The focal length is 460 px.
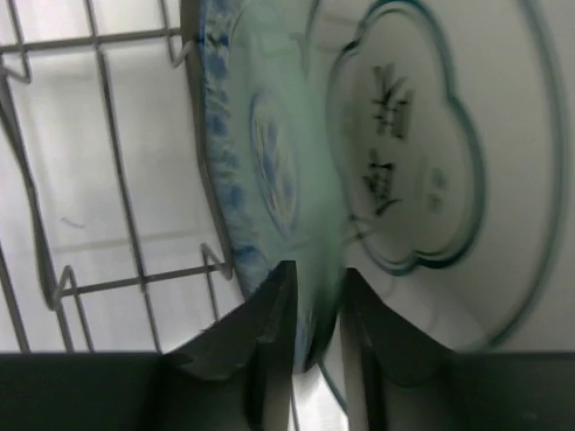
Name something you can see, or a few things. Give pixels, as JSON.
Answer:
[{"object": "small teal patterned plate", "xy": [246, 146]}]

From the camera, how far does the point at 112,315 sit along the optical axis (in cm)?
25.1

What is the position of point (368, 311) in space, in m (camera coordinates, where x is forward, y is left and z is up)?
(0.101, -0.018, -0.021)

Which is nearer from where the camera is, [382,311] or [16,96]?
[382,311]

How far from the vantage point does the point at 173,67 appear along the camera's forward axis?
22.8 cm

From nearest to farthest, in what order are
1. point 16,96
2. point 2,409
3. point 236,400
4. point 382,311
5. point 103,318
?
point 2,409 → point 236,400 → point 382,311 → point 16,96 → point 103,318

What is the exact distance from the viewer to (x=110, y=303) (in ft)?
0.819

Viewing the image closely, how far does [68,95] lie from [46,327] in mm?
120

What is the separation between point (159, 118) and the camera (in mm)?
233

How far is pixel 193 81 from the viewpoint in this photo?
23.0 cm

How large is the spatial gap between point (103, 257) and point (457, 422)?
0.764ft

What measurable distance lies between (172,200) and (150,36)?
3.16 inches

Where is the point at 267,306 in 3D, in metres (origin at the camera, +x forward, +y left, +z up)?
(0.107, 0.005, -0.021)

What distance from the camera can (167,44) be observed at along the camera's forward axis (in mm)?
226

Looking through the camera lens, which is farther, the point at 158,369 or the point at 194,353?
the point at 194,353

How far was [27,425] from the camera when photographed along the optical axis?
0.105 feet

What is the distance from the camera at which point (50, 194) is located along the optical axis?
0.237 meters
